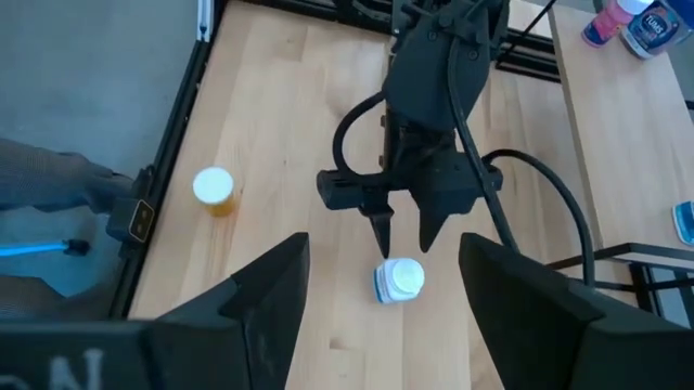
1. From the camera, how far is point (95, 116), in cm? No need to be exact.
129 cm.
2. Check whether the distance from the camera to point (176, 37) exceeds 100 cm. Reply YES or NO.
YES.
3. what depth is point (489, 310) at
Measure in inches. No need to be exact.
3 in.
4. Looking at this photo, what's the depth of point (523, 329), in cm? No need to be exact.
7 cm.
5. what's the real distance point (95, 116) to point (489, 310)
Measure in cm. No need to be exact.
158 cm.
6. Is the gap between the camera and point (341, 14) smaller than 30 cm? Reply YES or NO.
NO.
